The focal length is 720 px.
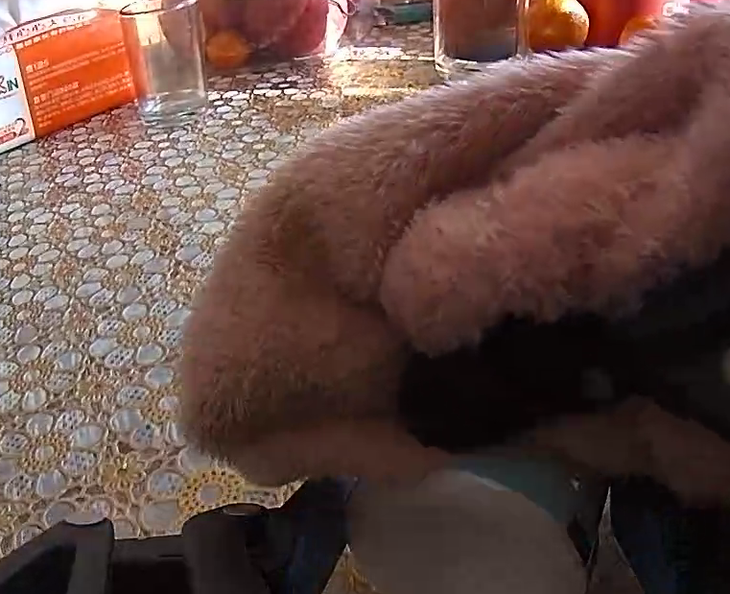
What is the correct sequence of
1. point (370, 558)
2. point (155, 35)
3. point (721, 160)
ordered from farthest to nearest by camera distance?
point (155, 35), point (370, 558), point (721, 160)

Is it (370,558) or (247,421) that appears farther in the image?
(370,558)

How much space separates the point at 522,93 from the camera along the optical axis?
98mm

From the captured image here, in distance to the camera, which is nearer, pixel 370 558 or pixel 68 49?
pixel 370 558

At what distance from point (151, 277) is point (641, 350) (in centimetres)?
25.7

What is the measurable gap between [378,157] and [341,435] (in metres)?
0.041

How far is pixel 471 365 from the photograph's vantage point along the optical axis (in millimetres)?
95

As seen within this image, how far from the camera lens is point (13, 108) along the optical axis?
0.436 metres

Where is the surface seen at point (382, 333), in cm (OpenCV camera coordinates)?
(0.2, 0.5, 10.2)

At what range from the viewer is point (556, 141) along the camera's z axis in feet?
0.304

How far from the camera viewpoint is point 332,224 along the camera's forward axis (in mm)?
102

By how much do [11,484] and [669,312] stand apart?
0.214 meters

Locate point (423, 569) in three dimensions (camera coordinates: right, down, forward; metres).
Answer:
(0.010, 0.051, 0.127)

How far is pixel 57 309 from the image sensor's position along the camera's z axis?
29.3 centimetres

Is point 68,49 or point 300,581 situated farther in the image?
point 68,49

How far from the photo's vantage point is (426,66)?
19.76 inches

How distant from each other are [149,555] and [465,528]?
0.054 metres

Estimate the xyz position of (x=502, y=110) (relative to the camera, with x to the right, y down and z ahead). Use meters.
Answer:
(0.019, -0.026, 0.098)

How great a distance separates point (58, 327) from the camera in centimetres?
28.2

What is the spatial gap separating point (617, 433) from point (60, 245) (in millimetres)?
313

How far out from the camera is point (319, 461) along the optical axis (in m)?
0.110

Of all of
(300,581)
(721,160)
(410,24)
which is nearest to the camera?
(721,160)
